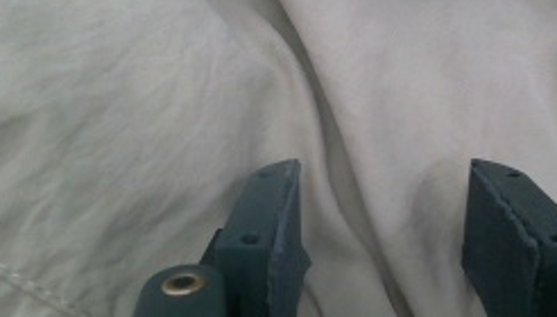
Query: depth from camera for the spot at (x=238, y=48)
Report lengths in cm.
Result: ~12.6 centimeters.
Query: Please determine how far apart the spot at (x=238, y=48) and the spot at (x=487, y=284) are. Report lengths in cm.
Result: ~8.0 centimeters.
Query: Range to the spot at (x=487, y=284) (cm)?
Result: ~8.5 centimeters.
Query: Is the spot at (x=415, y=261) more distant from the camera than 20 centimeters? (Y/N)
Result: N.
